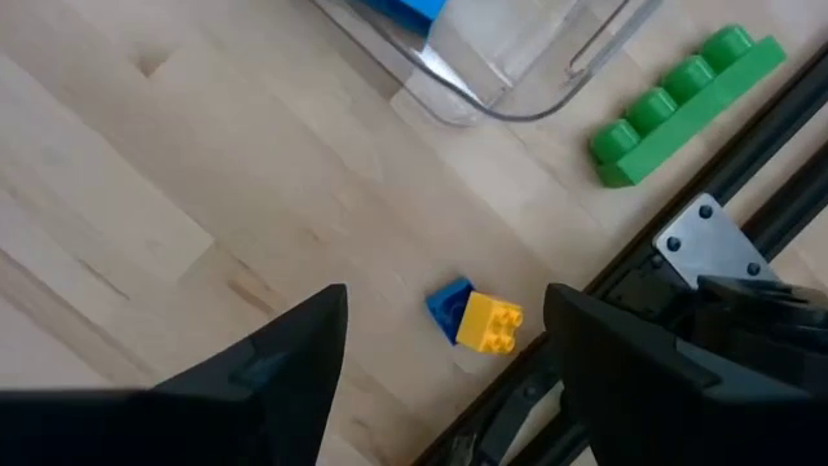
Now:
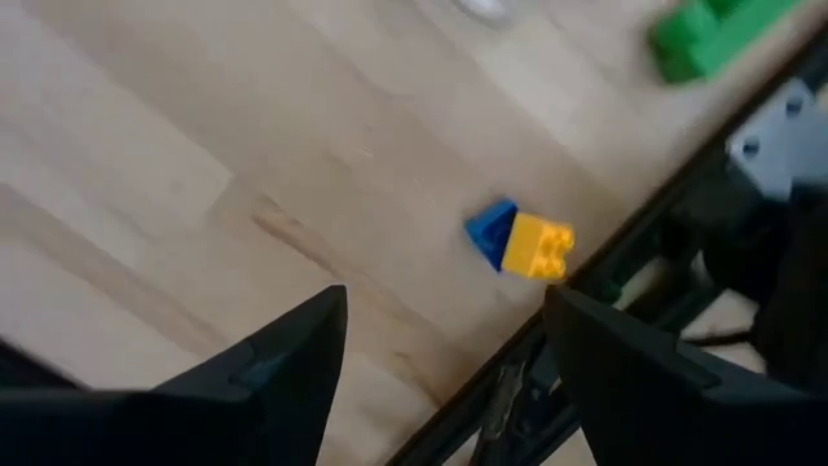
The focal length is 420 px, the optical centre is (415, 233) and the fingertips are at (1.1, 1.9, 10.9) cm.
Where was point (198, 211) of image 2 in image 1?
[175, 273]
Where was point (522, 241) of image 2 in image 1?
[475, 317]
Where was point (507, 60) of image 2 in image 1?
[467, 156]
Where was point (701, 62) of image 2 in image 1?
[629, 172]
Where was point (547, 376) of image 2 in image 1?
[497, 448]
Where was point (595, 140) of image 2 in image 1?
[543, 229]
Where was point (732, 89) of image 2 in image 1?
[657, 197]
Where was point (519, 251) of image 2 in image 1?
[472, 327]
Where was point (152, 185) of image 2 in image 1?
[134, 247]
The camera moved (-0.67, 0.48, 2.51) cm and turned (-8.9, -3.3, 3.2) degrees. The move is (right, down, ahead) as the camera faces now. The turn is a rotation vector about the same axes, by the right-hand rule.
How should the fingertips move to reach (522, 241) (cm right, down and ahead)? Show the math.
Match in image 1: (475, 317)
Lens distortion: small
Without the rotation = (475, 317) rotated by (8.9, 3.3, -3.2) degrees = (501, 247)
Parallax in x = 501 − 522 = -21 px
Pixels from centre = 501 − 415 = 86 px
Depth = (focal length × move right − pixels from centre × move ahead) ÷ parallax = (420 × (-0.67) − 86 × 2.51) ÷ (-21) = (-281.4 − 215.86) ÷ (-21) = -497.26 ÷ (-21) = 23.7 cm
Right of the camera = (x − centre x) × depth ÷ focal length = (522 − 415) × 23.7 ÷ 420 = 6.0 cm
Down from the camera = (y − centre y) × depth ÷ focal length = (241 − 233) × 23.7 ÷ 420 = 0.5 cm
Offset = (right, down, depth) − fingertips = (6.0, 0.5, 23.7) − (1.1, 1.9, 10.9) = (4.9, -1.4, 12.8) cm
Between the fingers? no
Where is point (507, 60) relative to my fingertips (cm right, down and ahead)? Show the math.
Match in image 1: (467, 156)
Lens distortion: small, but the point shifts too little to triangulate reliably
Depth by eye ≈ 24.3 cm
Right of the camera = (x − centre x) × depth ÷ focal length = (507 − 415) × 24.3 ÷ 420 = 5.3 cm
Down from the camera = (y − centre y) × depth ÷ focal length = (60 − 233) × 24.3 ÷ 420 = -10.0 cm
Offset = (right, down, depth) − fingertips = (5.3, -10.0, 24.3) − (1.1, 1.9, 10.9) = (4.2, -11.9, 13.4) cm
Between the fingers? no
